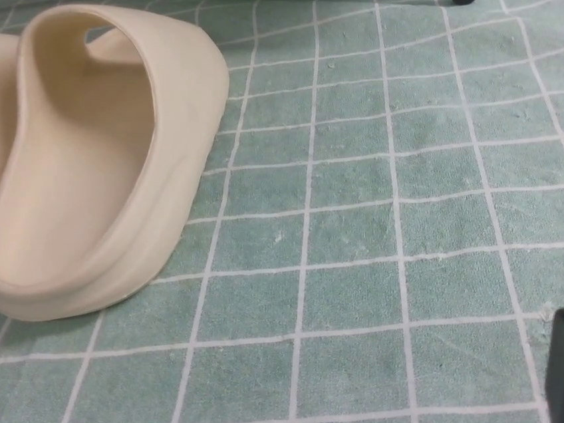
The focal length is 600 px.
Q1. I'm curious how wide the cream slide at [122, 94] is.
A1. 3.9 in

